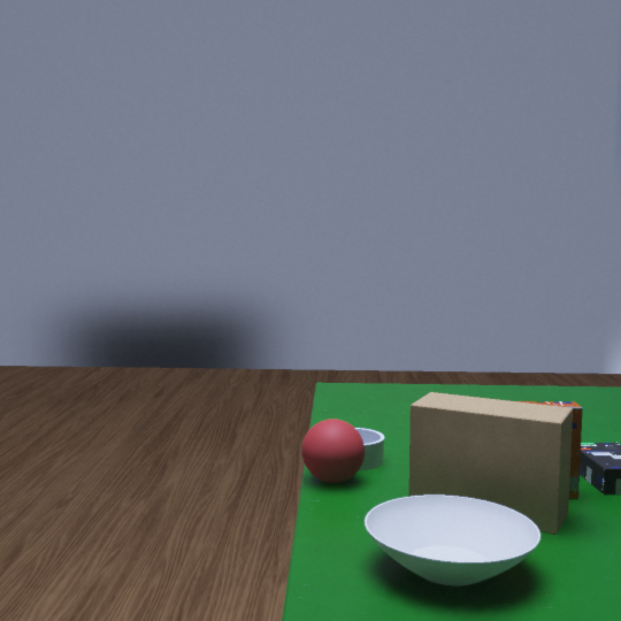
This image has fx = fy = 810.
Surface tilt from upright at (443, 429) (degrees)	0°
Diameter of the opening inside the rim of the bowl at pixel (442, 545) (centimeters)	11.3 cm
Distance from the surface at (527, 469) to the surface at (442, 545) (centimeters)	9.3 cm
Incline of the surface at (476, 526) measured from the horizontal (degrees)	42°
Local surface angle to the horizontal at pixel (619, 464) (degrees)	2°
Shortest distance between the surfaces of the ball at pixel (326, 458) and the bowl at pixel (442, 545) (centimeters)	10.6 cm
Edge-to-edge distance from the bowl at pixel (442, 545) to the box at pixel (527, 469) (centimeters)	3.9 cm
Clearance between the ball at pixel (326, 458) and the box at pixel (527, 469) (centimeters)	5.3 cm
